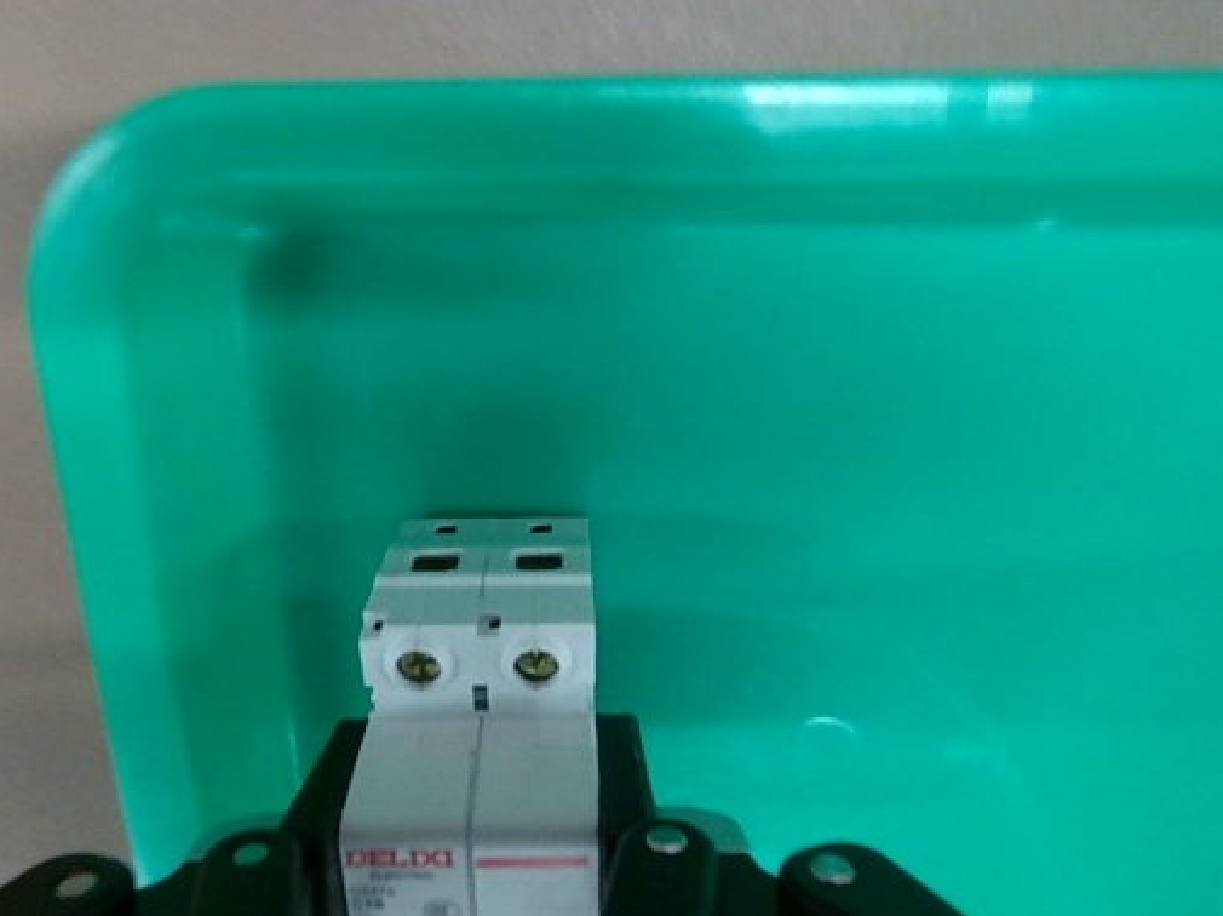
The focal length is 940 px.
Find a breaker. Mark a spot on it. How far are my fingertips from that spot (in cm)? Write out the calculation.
Where the fingertips would meet: pixel (484, 766), depth ≈ 16.4 cm
Breaker: pixel (473, 803), depth ≈ 13.3 cm
Forward = object depth - fingertip depth = 13.3 - 16.4 = -3.1 cm
Right of the fingertips ≈ 0.0 cm
Down from the fingertips ≈ -0.6 cm
Straight-line distance = √(forward² + right² + down²) = √((-3.1)² + 0.0² + (-0.6)²) = 3.2 cm
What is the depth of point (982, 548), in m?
0.181
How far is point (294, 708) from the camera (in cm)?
19.9
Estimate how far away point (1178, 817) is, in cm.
20.0
